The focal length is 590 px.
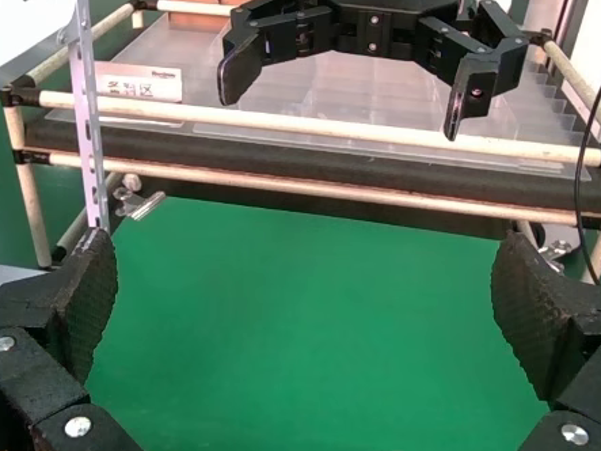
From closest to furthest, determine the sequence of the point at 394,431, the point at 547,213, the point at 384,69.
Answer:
1. the point at 394,431
2. the point at 547,213
3. the point at 384,69

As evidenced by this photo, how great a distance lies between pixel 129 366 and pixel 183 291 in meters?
0.122

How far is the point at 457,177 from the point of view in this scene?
101.2cm

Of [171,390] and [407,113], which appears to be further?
[407,113]

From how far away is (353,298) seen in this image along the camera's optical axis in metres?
0.701

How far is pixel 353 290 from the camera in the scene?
0.713m

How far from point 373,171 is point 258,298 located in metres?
0.416

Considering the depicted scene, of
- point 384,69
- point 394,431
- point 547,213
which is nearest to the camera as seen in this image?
point 394,431

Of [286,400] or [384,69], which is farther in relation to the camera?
[384,69]

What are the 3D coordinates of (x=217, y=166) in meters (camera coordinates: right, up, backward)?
(-0.148, 0.105, -1.041)

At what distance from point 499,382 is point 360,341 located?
14.7 centimetres

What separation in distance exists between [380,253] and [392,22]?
495mm

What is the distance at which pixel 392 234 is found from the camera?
32.21 inches

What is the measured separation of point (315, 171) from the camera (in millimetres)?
1030

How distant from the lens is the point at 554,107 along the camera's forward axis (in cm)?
123.4

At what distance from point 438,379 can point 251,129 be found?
62.9 cm

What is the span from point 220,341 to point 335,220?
0.914 ft

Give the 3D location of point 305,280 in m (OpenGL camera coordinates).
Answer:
(0.006, -0.066, -0.718)

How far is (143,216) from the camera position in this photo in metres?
0.792

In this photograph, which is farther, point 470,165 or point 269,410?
point 470,165

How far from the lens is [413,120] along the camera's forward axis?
3.731 ft

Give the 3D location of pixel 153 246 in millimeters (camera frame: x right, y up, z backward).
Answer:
(-188, -27, -748)

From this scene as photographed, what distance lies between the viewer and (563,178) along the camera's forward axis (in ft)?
3.342
